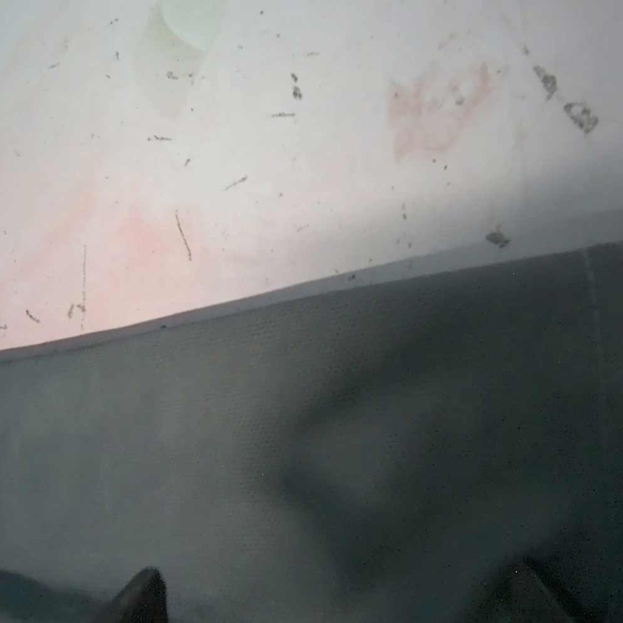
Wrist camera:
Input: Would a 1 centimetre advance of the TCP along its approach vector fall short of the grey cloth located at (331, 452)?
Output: yes
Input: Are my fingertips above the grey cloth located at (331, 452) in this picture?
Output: no
